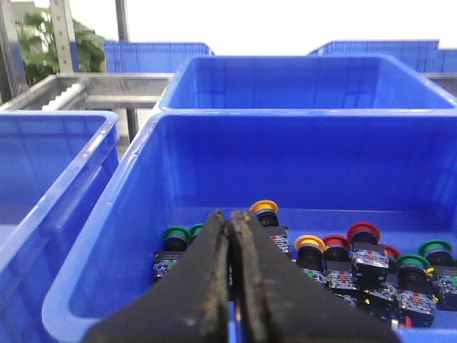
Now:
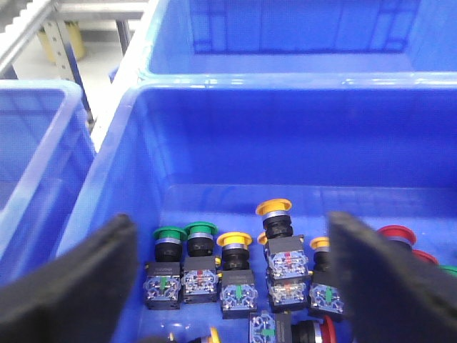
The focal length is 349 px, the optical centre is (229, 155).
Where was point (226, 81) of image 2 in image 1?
[225, 112]
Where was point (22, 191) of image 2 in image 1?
[77, 163]
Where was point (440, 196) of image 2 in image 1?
[403, 218]
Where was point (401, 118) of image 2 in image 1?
[358, 141]
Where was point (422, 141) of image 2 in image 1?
[378, 163]
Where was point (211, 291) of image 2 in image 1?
hidden
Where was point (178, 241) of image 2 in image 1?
[183, 239]
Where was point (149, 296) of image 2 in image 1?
[158, 275]
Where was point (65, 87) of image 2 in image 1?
[107, 114]
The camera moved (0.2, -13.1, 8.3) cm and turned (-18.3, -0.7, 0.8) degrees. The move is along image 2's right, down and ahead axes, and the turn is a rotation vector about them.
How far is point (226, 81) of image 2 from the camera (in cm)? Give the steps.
Same point in image 1: (225, 112)
Lens distortion: small
Corrected for the turn = (225, 112) rotated by (18.3, 0.7, -0.8) degrees = (228, -10)
Disparity in y = -10 - 81 = -91 px
Pixels from centre = -10 - 155 = -165 px
Depth = (focal length * move down - pixels from centre * move ahead) / disparity = (349 * (-13.1) - (-165) * 8.3) / (-91) = (-4571.9 - (-1369.5)) / (-91) = -3202.4 / (-91) = 35.2 cm
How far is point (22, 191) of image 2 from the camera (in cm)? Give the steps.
Same point in image 1: (77, 163)
Lens distortion: small
Corrected for the turn = (77, 163) rotated by (18.3, 0.7, -0.8) degrees = (75, 51)
Disparity in y = 51 - 191 = -140 px
Pixels from centre = 51 - 155 = -104 px
Depth = (focal length * move down - pixels from centre * move ahead) / disparity = (349 * (-13.1) - (-104) * 8.3) / (-140) = (-4571.9 - (-863.2)) / (-140) = -3708.7 / (-140) = 26.5 cm
